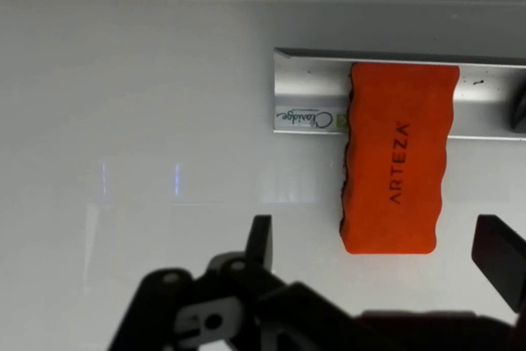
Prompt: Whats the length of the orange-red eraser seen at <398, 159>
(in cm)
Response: 10.6 cm

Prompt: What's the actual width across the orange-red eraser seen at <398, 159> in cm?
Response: 5.6 cm

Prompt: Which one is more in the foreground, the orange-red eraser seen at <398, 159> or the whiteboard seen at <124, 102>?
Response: the orange-red eraser

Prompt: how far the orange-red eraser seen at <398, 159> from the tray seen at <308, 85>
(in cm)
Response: 7.6 cm

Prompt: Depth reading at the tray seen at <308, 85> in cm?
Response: 23.6 cm

